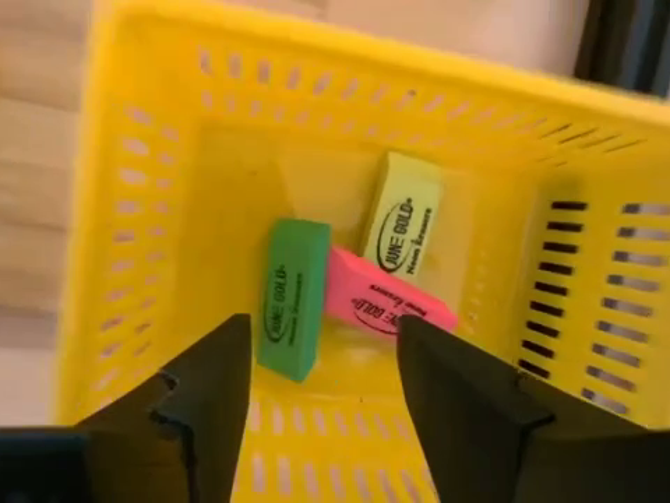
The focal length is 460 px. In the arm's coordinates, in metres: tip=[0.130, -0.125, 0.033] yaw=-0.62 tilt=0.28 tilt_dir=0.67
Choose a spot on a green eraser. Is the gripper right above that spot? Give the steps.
Green eraser: at (291, 296)
Spot straight below the gripper: (317, 309)
Offset right in the picture ~ -0.008 m
Offset up in the picture ~ 0.003 m
Picture right, in the arm's axes = (cos(yaw), sin(yaw)) = (cos(-0.62), sin(-0.62)) = (0.814, -0.581)
Picture up, in the arm's axes = (-sin(yaw), cos(yaw)) = (0.581, 0.814)
Move = offset right * picture right + offset up * picture up = -0.008 * (0.814, -0.581) + 0.003 * (0.581, 0.814) = (-0.005, 0.007) m
New position = tip + move = (0.130, -0.125) + (-0.005, 0.007) = (0.125, -0.118) m
Length of the move = sqrt((-0.005)**2 + 0.007**2) = 0.009 m
Lined up (within 0.02 m)? 0.009 < 0.02, so yes
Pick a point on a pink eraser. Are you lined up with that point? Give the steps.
Pink eraser: at (377, 306)
Spot straight below the gripper: (317, 309)
Offset right in the picture ~ 0.019 m
Offset up in the picture ~ 0.000 m
Picture right, in the arm's axes = (cos(yaw), sin(yaw)) = (cos(-0.62), sin(-0.62)) = (0.814, -0.581)
Picture up, in the arm's axes = (-sin(yaw), cos(yaw)) = (0.581, 0.814)
Move = offset right * picture right + offset up * picture up = 0.019 * (0.814, -0.581) + 0.000 * (0.581, 0.814) = (0.015, -0.011) m
New position = tip + move = (0.130, -0.125) + (0.015, -0.011) = (0.145, -0.136) m
Length of the move = sqrt(0.015**2 + (-0.011)**2) = 0.019 m
Lined up (within 0.02 m)? 0.019 < 0.02, so yes
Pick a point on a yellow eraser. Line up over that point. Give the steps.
Yellow eraser: at (401, 221)
Spot straight below the gripper: (317, 309)
Offset right in the picture ~ 0.029 m
Offset up in the picture ~ 0.026 m
Picture right, in the arm's axes = (cos(yaw), sin(yaw)) = (cos(-0.62), sin(-0.62)) = (0.814, -0.581)
Picture up, in the arm's axes = (-sin(yaw), cos(yaw)) = (0.581, 0.814)
Move = offset right * picture right + offset up * picture up = 0.029 * (0.814, -0.581) + 0.026 * (0.581, 0.814) = (0.039, 0.004) m
New position = tip + move = (0.130, -0.125) + (0.039, 0.004) = (0.169, -0.121) m
Length of the move = sqrt(0.039**2 + 0.004**2) = 0.039 m
Lined up to begin with (within 0.02 m)? 0.039 >= 0.02, so no
